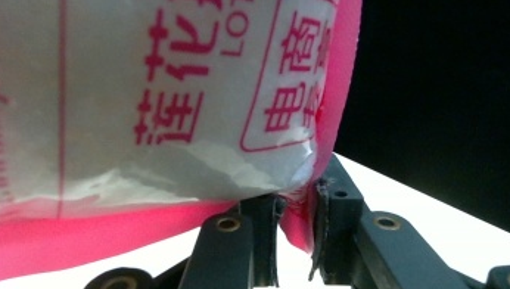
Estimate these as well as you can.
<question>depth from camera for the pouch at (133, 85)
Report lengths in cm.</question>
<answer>4.9 cm</answer>
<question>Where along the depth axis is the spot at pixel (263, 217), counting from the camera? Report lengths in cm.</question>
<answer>7.6 cm</answer>
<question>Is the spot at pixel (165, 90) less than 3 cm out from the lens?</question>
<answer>no</answer>
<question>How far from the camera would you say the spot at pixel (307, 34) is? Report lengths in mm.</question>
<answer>59 mm</answer>
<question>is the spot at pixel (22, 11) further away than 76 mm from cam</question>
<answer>no</answer>
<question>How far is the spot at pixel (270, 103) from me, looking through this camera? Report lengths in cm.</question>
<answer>6.3 cm</answer>
